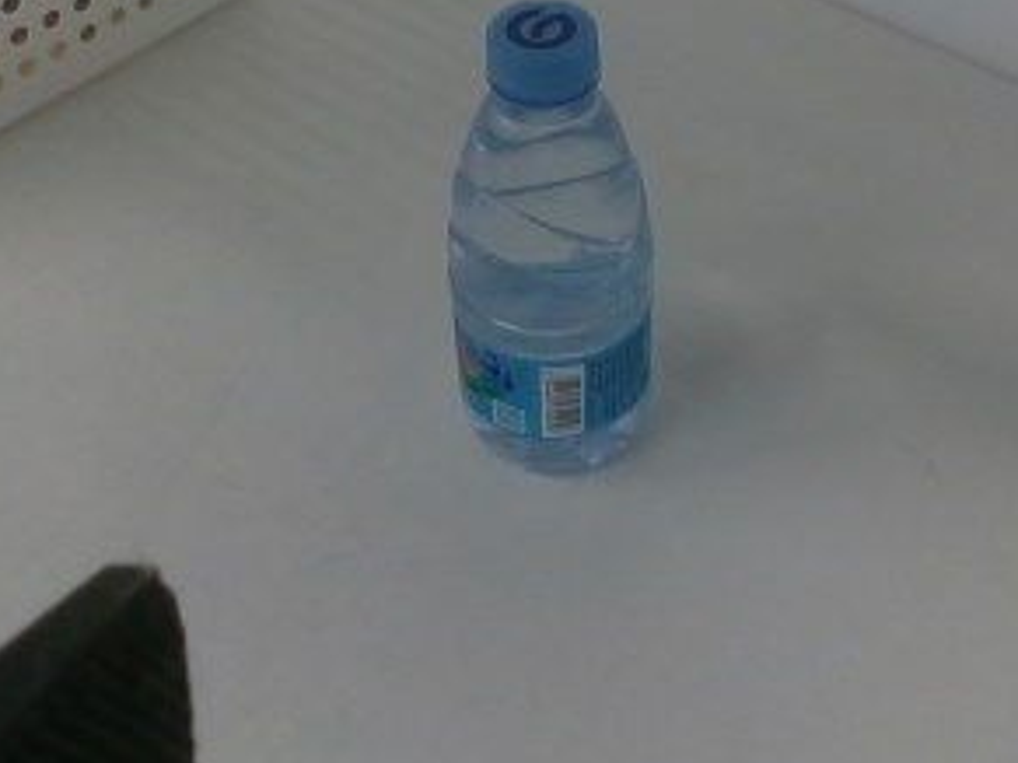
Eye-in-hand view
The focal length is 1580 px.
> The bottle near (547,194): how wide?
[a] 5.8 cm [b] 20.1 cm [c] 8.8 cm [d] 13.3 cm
a
